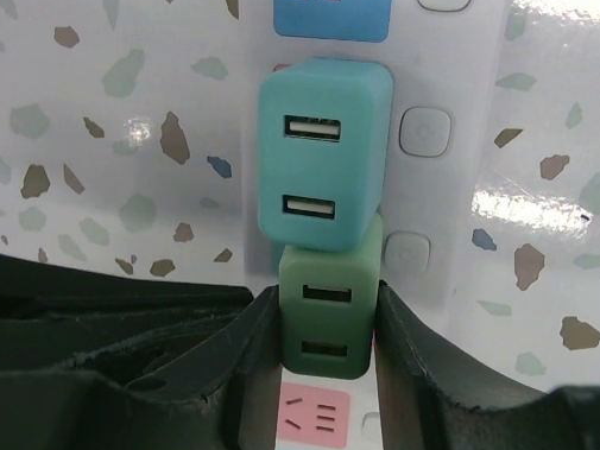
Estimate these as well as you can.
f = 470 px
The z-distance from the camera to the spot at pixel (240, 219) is 8.0 in.
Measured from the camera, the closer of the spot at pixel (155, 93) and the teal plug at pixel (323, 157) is the teal plug at pixel (323, 157).
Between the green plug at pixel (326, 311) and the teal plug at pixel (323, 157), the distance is 1.6 in.
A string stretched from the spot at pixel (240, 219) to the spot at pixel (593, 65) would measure 5.6 in.
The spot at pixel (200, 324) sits 5.1 in from the camera.
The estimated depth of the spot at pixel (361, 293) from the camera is 4.6 in.
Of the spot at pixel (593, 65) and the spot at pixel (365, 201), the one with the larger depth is the spot at pixel (593, 65).
